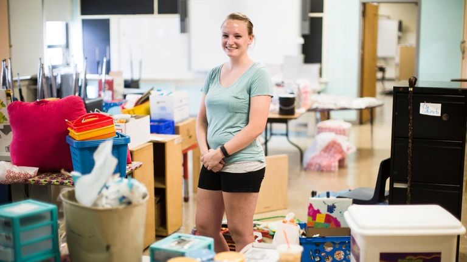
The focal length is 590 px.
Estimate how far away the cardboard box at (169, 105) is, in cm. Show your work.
Edge pixels: (149, 107), (189, 107)
Real size: about 31.4 cm
Size in the image = 189 - 149 = 40 px
Distance = focal length * real size / size in the image = 590 * 31.4 / 40 = 463.1 cm
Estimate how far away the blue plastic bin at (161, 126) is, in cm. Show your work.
Edge pixels: (150, 126), (175, 127)
Real size: about 19.8 cm
Size in the image = sqrt((175 - 150)^2 + (127 - 126)^2) = 25 px
Distance = focal length * real size / size in the image = 590 * 19.8 / 25 = 467.3 cm
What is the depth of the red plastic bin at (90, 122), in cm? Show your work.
Edge pixels: (67, 126), (112, 117)
Real size: about 23.2 cm
Size in the image = sqrt((112 - 67)^2 + (126 - 117)^2) = 46 px
Distance = focal length * real size / size in the image = 590 * 23.2 / 46 = 297.6 cm
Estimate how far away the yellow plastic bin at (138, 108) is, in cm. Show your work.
Edge pixels: (122, 113), (150, 105)
Real size: about 23.0 cm
Size in the image = sqrt((150 - 122)^2 + (113 - 105)^2) = 29 px
Distance = focal length * real size / size in the image = 590 * 23.0 / 29 = 467.9 cm
